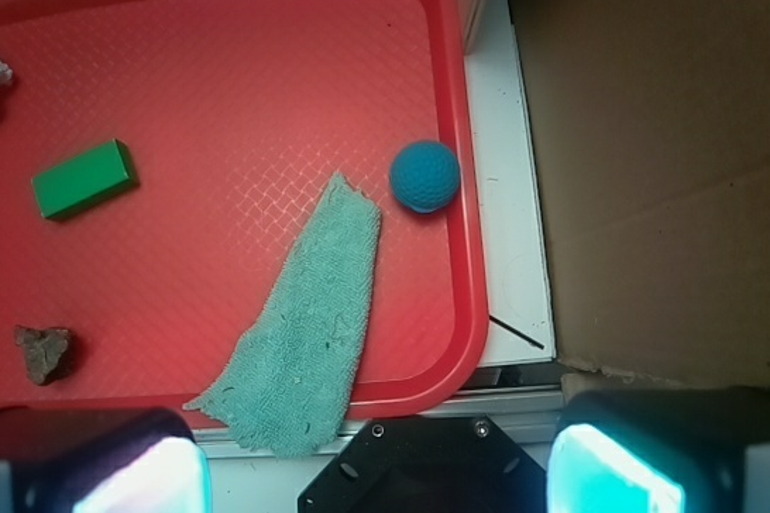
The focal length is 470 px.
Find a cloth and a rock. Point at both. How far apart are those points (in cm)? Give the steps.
Cloth: pixel (308, 326), depth: about 28.2 cm
Rock: pixel (41, 351), depth: about 27.3 cm
Offset in the image plane: about 16.4 cm
Depth offset = 28.2 - 27.3 = 0.9 cm
Total distance = sqrt(offset in the image plane^2 + depth offset^2) = sqrt(16.4^2 + 0.9^2) = 16.4 cm
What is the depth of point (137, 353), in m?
0.294
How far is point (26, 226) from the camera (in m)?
0.304
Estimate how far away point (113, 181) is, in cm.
29.5
